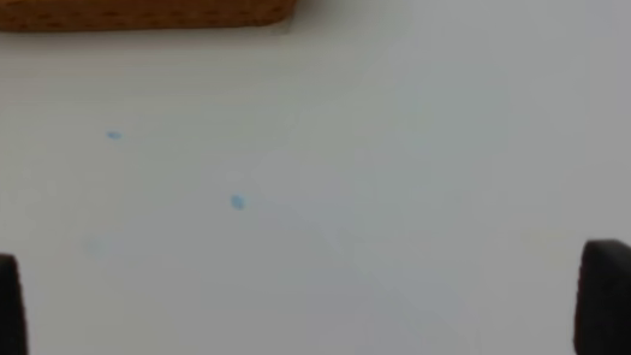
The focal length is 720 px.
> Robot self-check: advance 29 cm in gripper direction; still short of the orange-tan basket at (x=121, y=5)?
Yes
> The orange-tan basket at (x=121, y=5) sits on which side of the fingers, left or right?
Left
